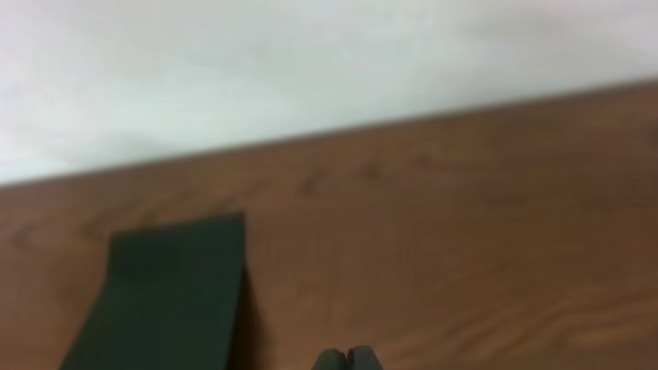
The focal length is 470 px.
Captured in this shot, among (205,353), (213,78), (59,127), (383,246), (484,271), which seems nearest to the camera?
(205,353)

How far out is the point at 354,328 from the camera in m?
0.553

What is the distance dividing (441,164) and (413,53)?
0.507ft

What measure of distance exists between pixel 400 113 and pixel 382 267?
249mm

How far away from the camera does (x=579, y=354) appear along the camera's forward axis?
19.54 inches

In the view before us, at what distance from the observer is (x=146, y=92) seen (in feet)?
2.153

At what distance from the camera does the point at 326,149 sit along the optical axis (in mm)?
700

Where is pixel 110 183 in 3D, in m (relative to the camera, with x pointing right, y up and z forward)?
(-0.339, 0.002, 0.734)

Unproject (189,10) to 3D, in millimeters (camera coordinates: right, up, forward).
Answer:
(-164, 205, 564)

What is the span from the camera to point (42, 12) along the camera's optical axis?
55.9cm

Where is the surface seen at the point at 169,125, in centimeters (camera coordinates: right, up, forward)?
(-23.7, 8.7, 70.6)

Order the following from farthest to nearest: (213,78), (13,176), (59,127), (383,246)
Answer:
(13,176) → (59,127) → (213,78) → (383,246)

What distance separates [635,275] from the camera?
53.0 cm

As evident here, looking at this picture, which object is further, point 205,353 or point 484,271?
point 484,271

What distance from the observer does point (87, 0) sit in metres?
0.550

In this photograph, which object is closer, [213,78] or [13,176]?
[213,78]

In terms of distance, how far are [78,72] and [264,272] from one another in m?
0.357

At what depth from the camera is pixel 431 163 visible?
658 mm

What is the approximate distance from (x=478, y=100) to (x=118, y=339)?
0.583 m

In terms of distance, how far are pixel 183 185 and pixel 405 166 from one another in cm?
33.1

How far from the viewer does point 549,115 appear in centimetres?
66.8

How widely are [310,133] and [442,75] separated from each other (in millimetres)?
213

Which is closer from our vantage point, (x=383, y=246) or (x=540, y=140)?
(x=383, y=246)
